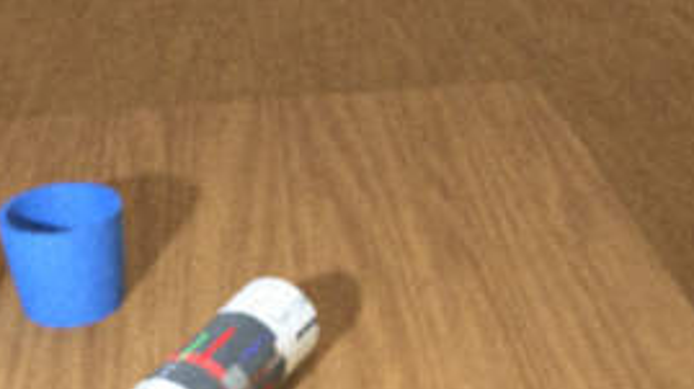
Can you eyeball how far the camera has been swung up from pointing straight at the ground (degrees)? 65°
